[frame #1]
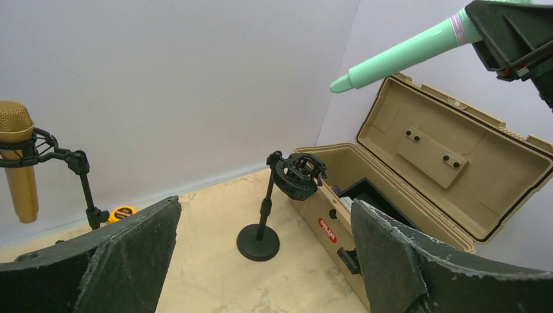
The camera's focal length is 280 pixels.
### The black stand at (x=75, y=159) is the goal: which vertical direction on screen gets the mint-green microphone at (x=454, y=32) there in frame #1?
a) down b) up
a

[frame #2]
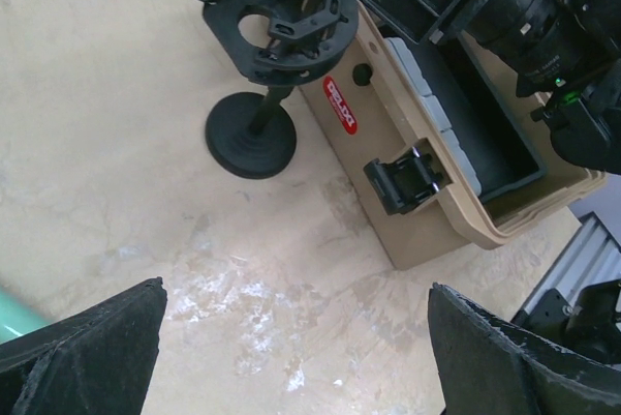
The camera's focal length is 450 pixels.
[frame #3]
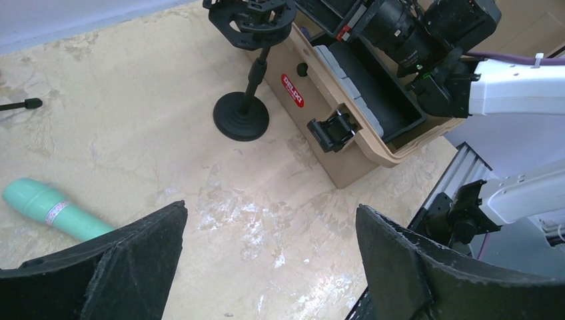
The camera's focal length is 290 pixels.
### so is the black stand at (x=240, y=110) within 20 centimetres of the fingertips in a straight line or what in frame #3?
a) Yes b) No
b

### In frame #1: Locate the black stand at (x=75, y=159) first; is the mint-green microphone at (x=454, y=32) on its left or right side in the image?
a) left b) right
b

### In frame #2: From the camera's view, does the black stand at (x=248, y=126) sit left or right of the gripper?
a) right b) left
b

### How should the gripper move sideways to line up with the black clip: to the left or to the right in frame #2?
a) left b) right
b

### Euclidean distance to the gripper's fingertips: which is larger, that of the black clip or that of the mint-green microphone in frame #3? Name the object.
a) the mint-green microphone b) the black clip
a

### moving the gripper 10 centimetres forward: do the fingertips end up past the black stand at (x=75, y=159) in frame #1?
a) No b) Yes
a

